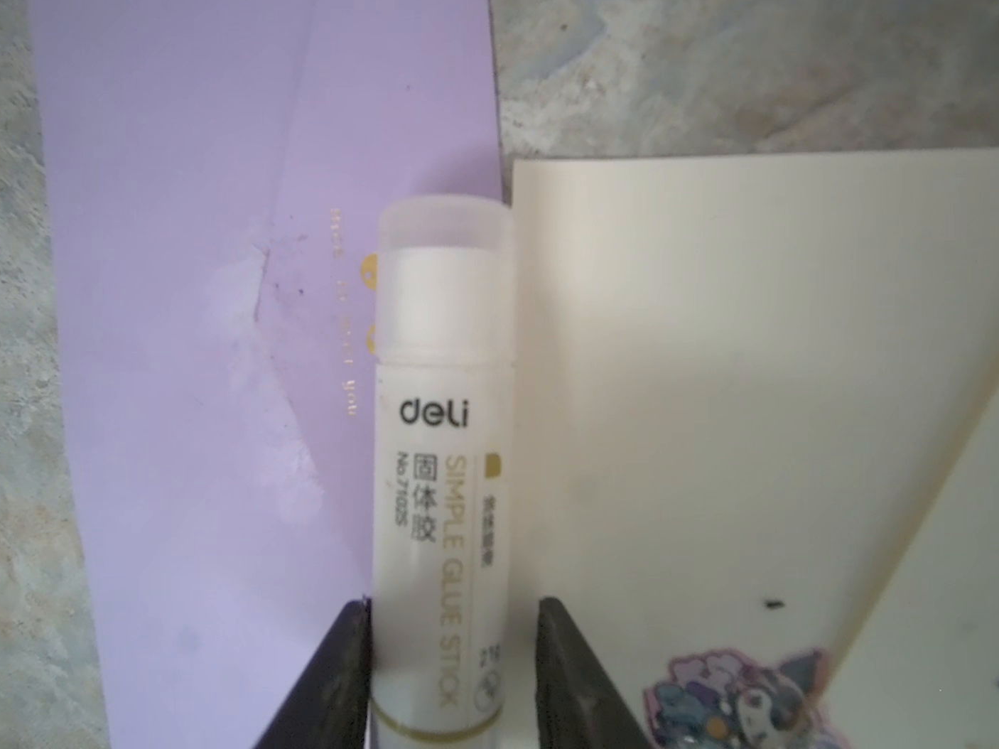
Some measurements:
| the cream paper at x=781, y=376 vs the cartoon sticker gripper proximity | the cartoon sticker |
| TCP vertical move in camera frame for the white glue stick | up |
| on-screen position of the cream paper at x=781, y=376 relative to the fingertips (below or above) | above |
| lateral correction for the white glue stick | right 0.1 centimeters |
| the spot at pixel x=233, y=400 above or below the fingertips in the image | above |
